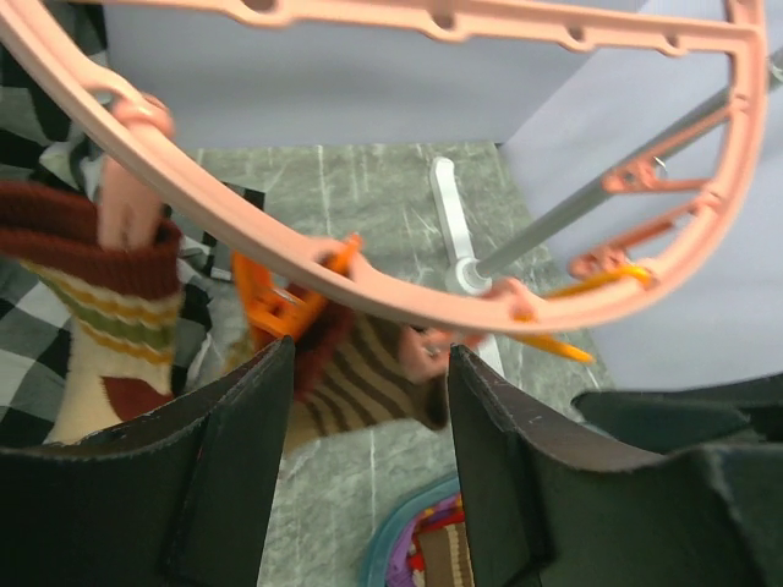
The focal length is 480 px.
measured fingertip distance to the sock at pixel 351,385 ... 30 millimeters
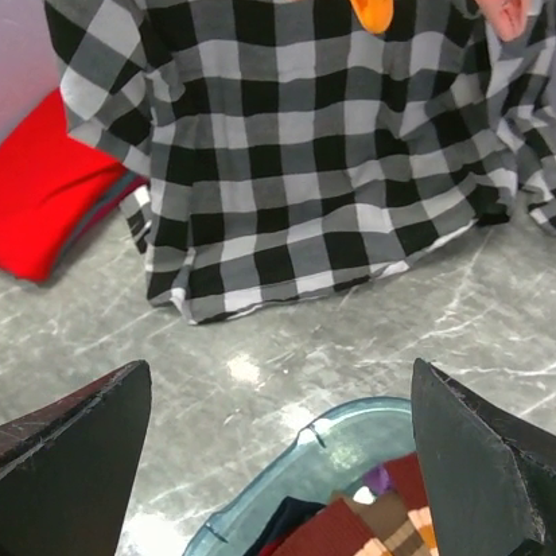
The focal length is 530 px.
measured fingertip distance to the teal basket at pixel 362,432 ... 263 millimeters
